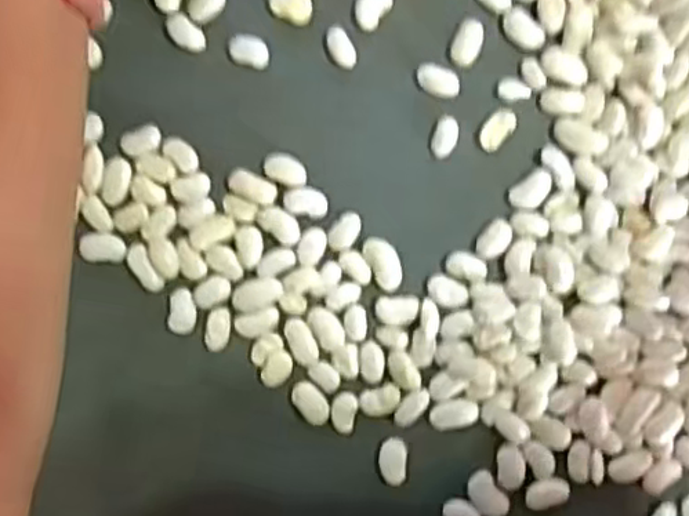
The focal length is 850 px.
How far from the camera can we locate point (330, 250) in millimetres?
410

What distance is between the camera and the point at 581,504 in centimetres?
42.5

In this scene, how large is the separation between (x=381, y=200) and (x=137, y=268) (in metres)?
0.122

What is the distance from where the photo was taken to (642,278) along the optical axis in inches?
16.29

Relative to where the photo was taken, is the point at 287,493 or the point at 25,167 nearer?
the point at 25,167

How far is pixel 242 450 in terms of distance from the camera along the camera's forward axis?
1.353 ft

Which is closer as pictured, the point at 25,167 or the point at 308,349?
the point at 25,167

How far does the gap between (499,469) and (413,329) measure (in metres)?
0.084

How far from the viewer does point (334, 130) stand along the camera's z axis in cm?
40.8

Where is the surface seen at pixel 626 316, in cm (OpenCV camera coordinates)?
(13.8, 2.9, 41.5)

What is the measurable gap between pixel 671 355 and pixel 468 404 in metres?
0.102

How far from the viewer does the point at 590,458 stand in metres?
0.419

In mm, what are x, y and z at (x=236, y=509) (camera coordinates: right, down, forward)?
(-52, 123, 409)

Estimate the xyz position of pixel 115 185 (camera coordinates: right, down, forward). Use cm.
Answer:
(-10.9, -3.4, 40.7)

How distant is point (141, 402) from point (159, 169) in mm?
113

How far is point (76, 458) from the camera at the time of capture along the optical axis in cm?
40.2

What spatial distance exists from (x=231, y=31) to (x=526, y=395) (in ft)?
0.739

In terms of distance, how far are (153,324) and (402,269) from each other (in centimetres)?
12.4

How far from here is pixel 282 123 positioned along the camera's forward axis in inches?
16.03

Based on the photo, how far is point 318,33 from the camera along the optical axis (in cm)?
40.3
